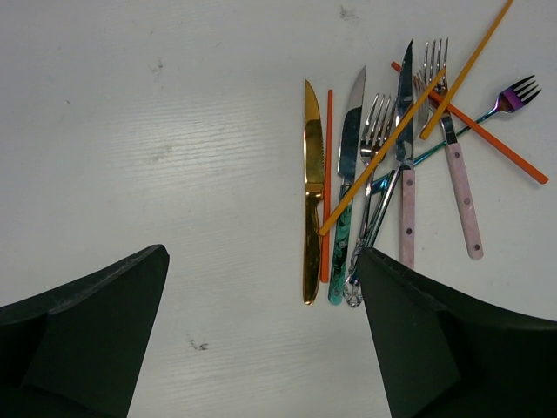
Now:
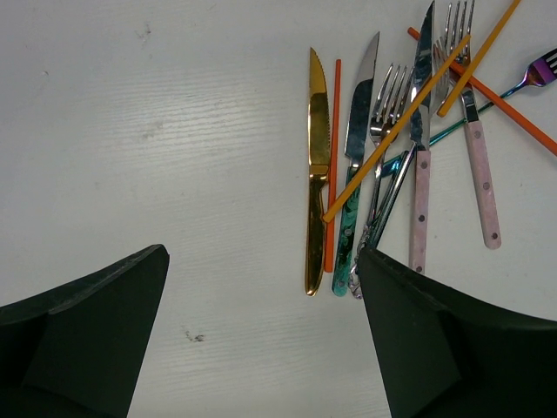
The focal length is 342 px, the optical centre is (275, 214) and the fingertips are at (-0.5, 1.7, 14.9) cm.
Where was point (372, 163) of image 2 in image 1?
[362, 181]
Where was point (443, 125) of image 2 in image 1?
[425, 147]
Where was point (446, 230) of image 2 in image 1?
[433, 242]
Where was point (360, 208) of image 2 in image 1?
[353, 222]
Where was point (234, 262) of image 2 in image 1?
[236, 274]
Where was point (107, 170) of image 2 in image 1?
[120, 189]
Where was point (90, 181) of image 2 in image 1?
[104, 199]
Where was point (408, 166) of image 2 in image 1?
[395, 184]
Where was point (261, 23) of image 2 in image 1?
[261, 59]
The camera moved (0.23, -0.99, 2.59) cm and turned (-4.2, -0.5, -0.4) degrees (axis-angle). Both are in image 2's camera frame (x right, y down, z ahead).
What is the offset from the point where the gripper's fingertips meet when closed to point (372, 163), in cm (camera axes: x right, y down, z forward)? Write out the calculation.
In image 1: (362, 181)
Lens distortion: small
With the camera's turn undone = (362, 181) rotated by (4.2, 0.5, 0.4) degrees = (366, 156)
Shift in y = 156 − 163 = -7 px, too small to triangulate
Estimated depth ≈ 28.8 cm
Right of the camera = (x − centre x) × depth ÷ focal length = (372 − 275) × 28.8 ÷ 342 = 8.2 cm
Down from the camera = (y − centre y) × depth ÷ focal length = (163 − 214) × 28.8 ÷ 342 = -4.3 cm
From the fingertips = (right, down, depth) − fingertips = (8.2, -4.3, 28.8) − (-0.5, 1.7, 14.9) = (8.7, -6.0, 13.9) cm
Between the fingers? no
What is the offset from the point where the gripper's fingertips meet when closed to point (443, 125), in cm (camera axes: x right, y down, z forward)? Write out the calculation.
In image 1: (425, 147)
Lens distortion: small, but the point shifts too little to triangulate reliably
Estimated depth ≈ 30.2 cm
Right of the camera ≈ 15.0 cm
Down from the camera ≈ -7.9 cm
From the fingertips = (right, down, depth) − fingertips = (15.0, -7.9, 30.2) − (-0.5, 1.7, 14.9) = (15.5, -9.6, 15.3) cm
Between the fingers? no
